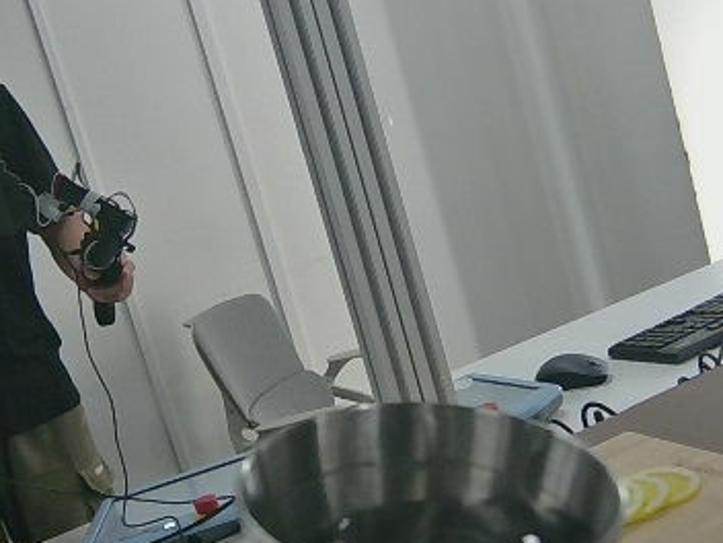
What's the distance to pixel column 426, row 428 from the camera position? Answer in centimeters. 23 centimetres
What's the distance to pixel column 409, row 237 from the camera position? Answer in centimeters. 76 centimetres
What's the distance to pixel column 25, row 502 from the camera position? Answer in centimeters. 161 centimetres
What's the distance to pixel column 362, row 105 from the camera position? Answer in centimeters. 75 centimetres
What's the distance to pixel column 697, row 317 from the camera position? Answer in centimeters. 143 centimetres
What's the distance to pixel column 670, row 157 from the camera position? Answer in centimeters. 256 centimetres
